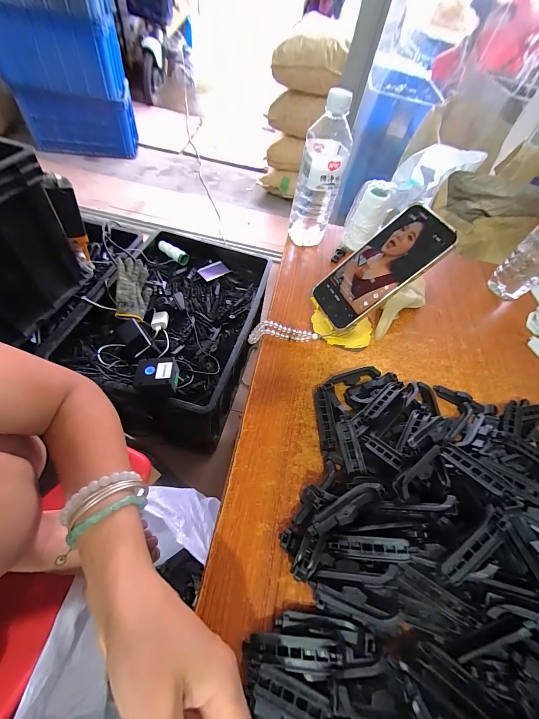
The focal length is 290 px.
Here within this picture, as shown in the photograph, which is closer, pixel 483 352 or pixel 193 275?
pixel 483 352

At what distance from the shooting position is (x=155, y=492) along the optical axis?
1.506ft

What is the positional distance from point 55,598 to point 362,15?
59.60 inches

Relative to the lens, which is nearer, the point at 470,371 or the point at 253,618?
the point at 253,618

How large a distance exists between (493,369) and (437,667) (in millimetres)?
371

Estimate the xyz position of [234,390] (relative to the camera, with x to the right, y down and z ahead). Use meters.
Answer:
(-0.124, 0.109, 1.015)

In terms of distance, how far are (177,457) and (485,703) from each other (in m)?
0.76

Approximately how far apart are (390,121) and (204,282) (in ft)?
4.49

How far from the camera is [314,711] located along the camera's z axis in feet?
0.64

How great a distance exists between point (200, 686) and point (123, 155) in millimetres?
2457

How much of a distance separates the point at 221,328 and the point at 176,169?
65.57 inches

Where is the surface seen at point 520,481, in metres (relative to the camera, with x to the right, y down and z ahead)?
(0.229, 0.111, 0.262)

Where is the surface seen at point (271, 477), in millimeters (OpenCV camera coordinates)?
(2, 122, 296)

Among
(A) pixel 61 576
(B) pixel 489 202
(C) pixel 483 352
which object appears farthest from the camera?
(B) pixel 489 202

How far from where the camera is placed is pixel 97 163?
188.0cm

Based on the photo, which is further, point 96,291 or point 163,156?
point 163,156

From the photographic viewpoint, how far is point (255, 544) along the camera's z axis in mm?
261

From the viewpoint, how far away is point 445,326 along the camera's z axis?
472 mm

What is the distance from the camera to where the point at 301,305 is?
0.45 metres

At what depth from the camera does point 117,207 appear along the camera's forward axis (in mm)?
1541

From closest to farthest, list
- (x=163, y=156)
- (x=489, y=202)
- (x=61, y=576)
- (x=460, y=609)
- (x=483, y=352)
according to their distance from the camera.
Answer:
(x=460, y=609) < (x=61, y=576) < (x=483, y=352) < (x=489, y=202) < (x=163, y=156)

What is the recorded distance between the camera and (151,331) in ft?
2.58

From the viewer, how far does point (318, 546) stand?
0.828ft
